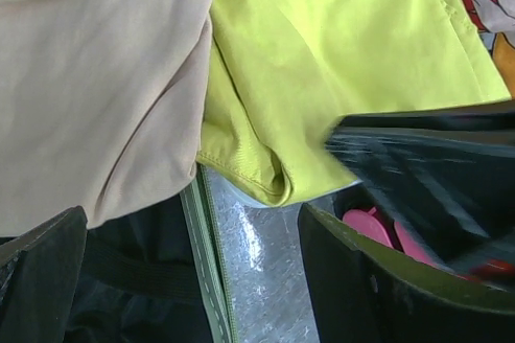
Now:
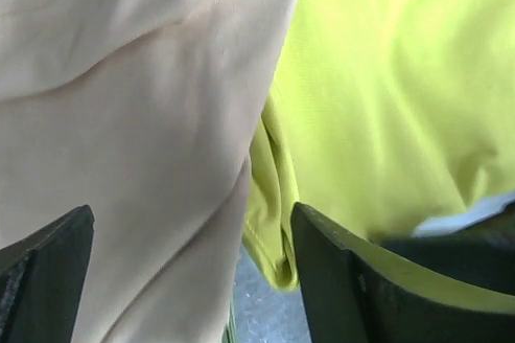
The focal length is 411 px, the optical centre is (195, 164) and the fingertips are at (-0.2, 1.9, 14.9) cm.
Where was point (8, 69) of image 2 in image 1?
out of view
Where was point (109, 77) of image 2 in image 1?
out of view
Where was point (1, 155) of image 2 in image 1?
[23, 46]
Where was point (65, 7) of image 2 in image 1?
out of view
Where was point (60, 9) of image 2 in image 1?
out of view
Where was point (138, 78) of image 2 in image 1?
out of view
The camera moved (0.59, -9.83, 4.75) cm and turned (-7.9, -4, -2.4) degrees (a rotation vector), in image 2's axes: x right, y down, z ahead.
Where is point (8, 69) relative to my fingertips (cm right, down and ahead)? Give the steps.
In image 1: out of view, so can't triangulate
Depth ≈ 15.9 cm
Right of the camera = (x - centre x) · depth / focal length = (8 - 195) · 15.9 / 411 = -7.2 cm
Down from the camera = (y - centre y) · depth / focal length = (69 - 164) · 15.9 / 411 = -3.7 cm
From the fingertips = (right, down, depth) - fingertips = (-7.2, -3.7, 15.9) - (-0.2, 1.9, 14.9) = (-7.0, -5.6, 1.0) cm
Between the fingers? no
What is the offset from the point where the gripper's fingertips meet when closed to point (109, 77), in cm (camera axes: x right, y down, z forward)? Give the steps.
In image 1: out of view, so can't triangulate
Depth ≈ 15.4 cm
Right of the camera = (x - centre x) · depth / focal length = (109 - 195) · 15.4 / 411 = -3.2 cm
Down from the camera = (y - centre y) · depth / focal length = (77 - 164) · 15.4 / 411 = -3.3 cm
From the fingertips = (right, down, depth) - fingertips = (-3.2, -3.3, 15.4) - (-0.2, 1.9, 14.9) = (-3.0, -5.2, 0.5) cm
Between the fingers? no
